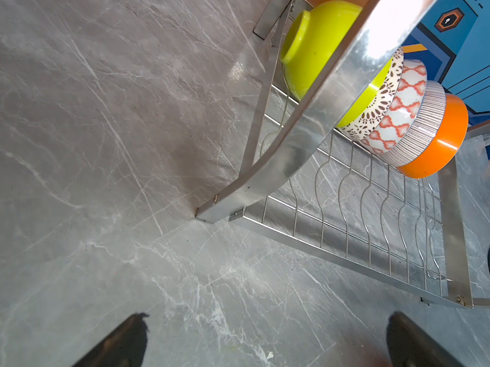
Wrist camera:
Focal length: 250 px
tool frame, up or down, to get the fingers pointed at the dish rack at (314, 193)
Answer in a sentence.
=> To aim directly at the dish rack at (314, 193), the end effector must shift, in its own frame, down.
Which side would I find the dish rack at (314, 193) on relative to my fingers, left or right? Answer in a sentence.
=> With the gripper as reference, the dish rack at (314, 193) sits to the right.
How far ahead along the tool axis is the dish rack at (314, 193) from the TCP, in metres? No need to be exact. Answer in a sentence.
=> For the fingertips to be even with the dish rack at (314, 193), the arm must advance 0.24 m.
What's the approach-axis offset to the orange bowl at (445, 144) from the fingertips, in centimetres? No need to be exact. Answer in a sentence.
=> The fingertips would draw even with the orange bowl at (445, 144) after a forward move of 23 cm.
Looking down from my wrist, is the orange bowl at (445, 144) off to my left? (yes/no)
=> No
